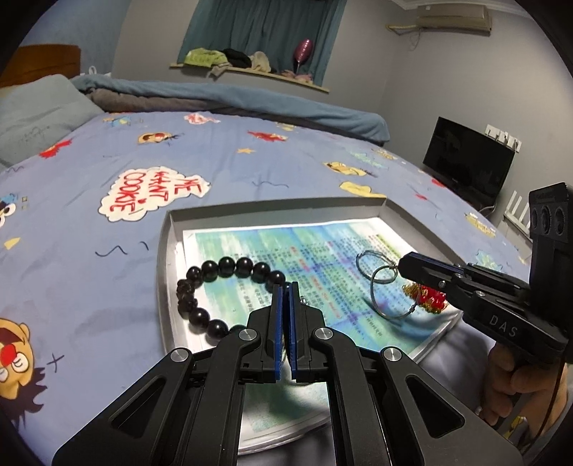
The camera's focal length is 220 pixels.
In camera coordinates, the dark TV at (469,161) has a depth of 105.6 cm.
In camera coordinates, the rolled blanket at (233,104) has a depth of 86.9 cm.
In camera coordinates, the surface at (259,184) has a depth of 32.7 cm.
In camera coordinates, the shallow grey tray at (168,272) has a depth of 14.1 cm.
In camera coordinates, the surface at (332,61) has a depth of 170.2 cm.
